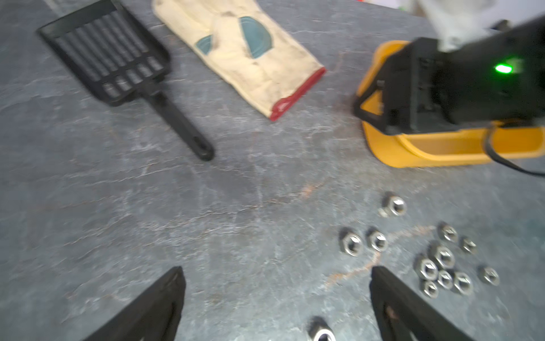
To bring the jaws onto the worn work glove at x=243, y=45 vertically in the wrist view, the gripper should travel 11.1 cm up.
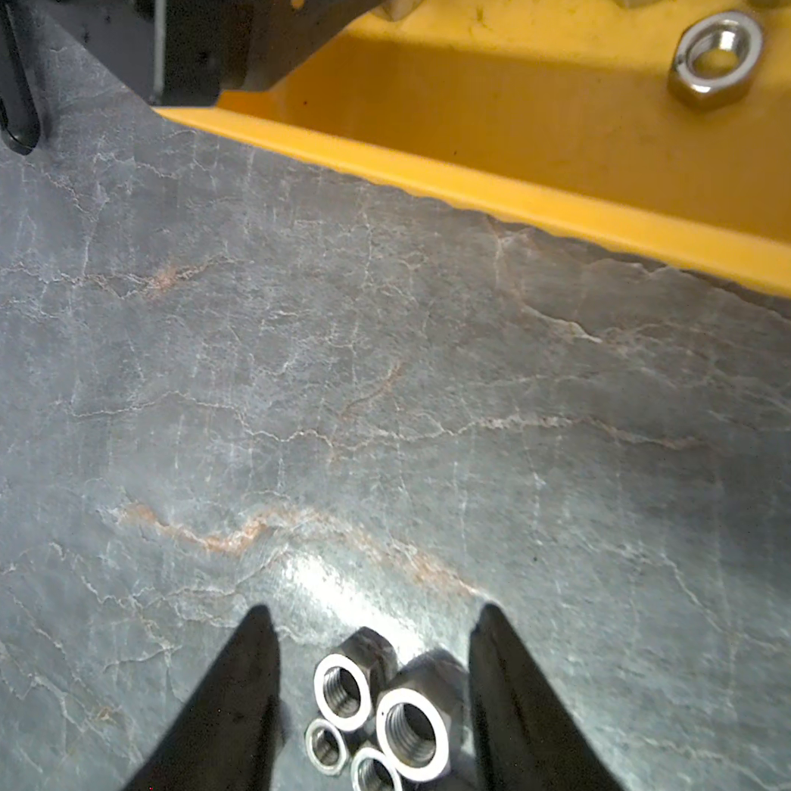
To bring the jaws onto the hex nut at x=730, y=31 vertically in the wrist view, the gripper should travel 9.7 cm up.
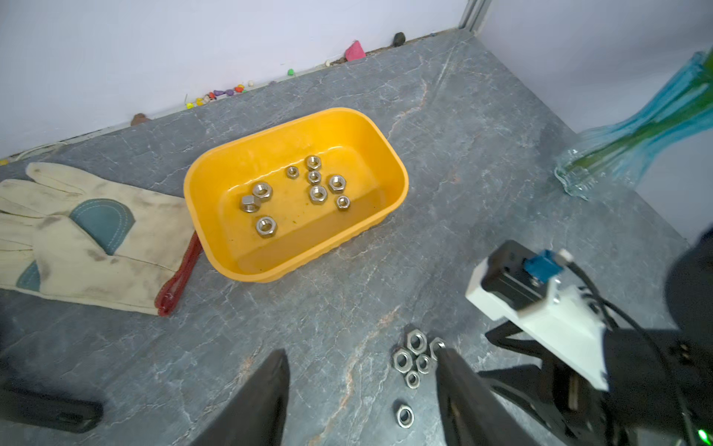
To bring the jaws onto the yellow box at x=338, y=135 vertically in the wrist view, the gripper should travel 2.3 cm up.
